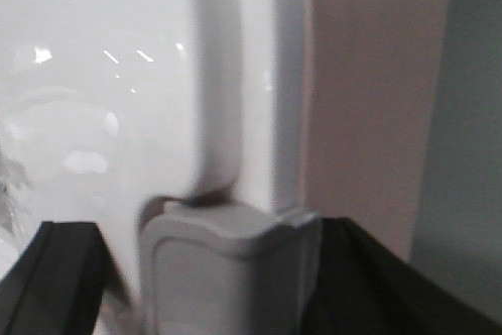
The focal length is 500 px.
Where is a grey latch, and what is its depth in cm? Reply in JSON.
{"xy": [231, 269], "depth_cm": 7.8}
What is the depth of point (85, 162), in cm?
10.9
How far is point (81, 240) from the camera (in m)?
0.10
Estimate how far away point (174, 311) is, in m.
0.09
